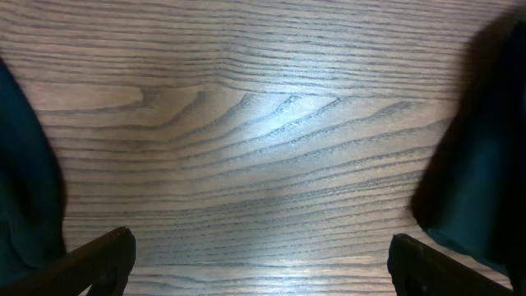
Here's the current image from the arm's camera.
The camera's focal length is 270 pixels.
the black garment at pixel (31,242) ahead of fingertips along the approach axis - 4cm
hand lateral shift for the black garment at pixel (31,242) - left: 13cm
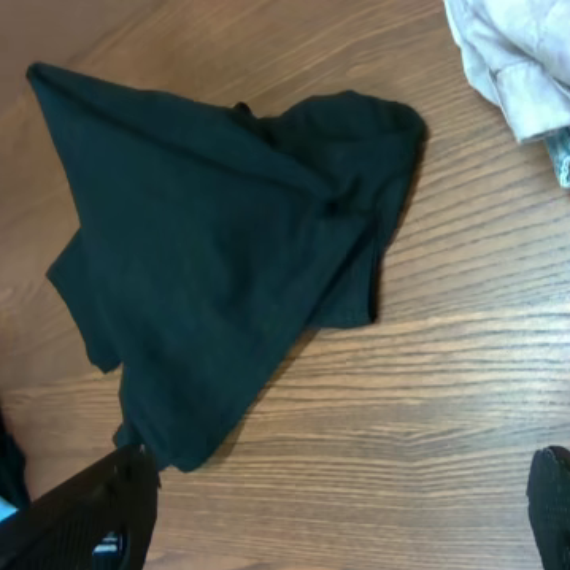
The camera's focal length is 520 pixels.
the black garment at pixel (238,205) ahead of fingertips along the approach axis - 32cm
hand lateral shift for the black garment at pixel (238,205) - left: 8cm
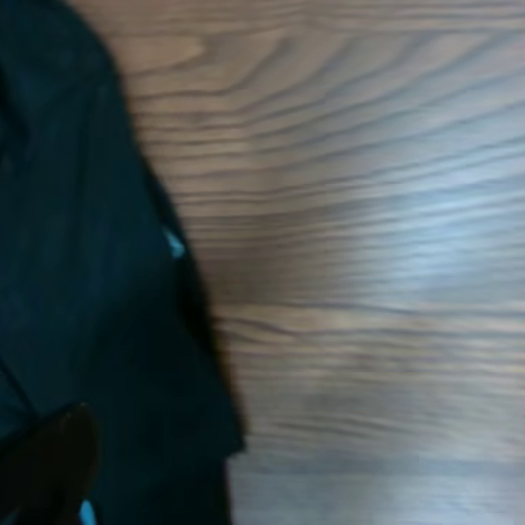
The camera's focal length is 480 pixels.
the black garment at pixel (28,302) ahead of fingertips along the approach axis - 11cm
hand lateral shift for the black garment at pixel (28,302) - left: 13cm
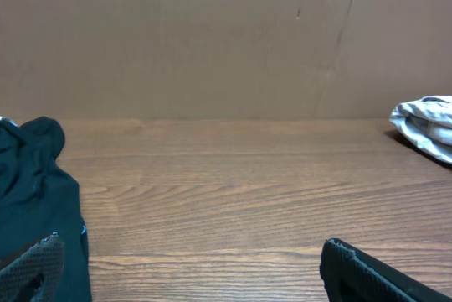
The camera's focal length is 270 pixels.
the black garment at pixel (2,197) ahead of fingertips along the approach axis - 18cm
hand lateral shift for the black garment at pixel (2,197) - left: 22cm
